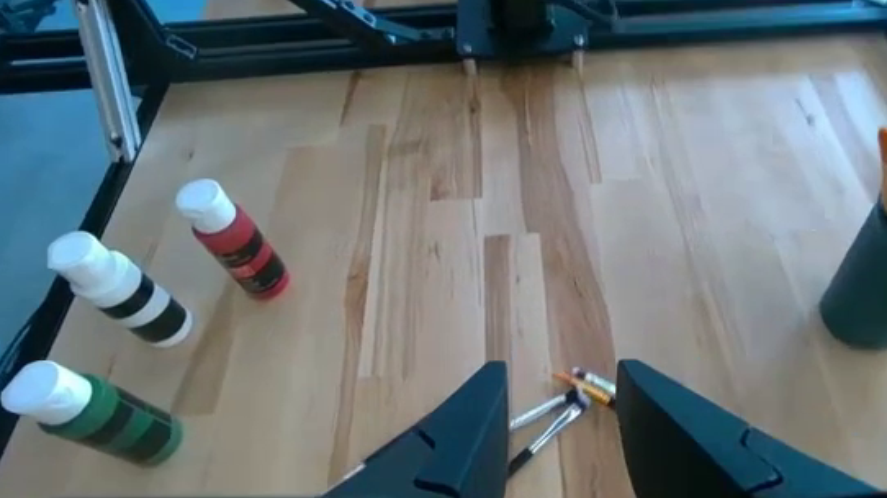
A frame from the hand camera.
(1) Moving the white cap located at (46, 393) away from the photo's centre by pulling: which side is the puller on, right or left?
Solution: Left.
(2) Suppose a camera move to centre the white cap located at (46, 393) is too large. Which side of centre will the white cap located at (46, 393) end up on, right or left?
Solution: Right.
